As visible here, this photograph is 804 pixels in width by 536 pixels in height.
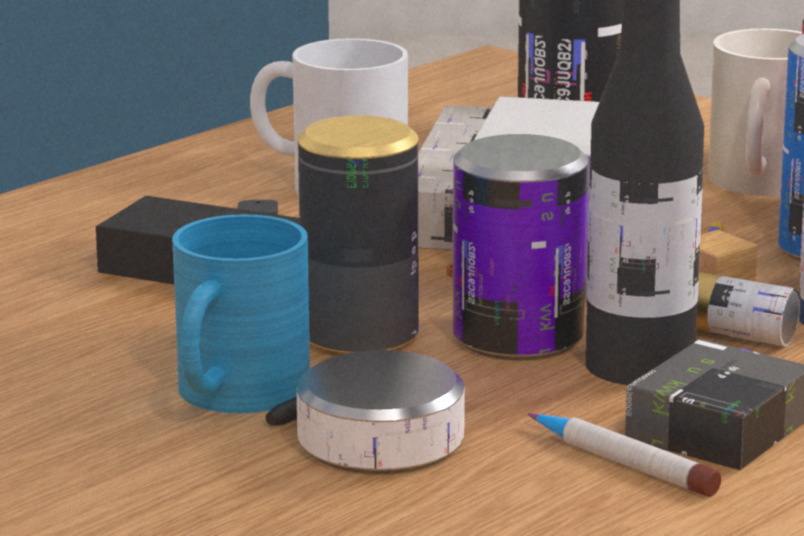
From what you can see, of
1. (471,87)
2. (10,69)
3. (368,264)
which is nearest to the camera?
(368,264)

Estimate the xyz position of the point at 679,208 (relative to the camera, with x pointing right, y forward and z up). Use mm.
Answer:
(146, 1322, 31)

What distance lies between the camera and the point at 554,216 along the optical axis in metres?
1.358

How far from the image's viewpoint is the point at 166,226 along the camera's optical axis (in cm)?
150.4

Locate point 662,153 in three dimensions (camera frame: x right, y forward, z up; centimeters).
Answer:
(13.6, 130.7, 5.9)

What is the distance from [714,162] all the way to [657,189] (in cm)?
35.8

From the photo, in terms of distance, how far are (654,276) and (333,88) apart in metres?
0.344

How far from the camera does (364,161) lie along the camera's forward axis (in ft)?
4.424

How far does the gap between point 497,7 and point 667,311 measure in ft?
10.557

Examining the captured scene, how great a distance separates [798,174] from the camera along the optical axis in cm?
151.0

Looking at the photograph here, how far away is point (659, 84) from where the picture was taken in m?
1.304

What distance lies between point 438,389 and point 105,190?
466 millimetres

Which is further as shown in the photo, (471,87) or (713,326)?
(471,87)

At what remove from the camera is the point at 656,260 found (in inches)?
52.28

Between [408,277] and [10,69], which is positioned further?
[10,69]

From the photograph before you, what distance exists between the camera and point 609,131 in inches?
51.73

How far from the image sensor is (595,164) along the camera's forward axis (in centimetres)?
133.0
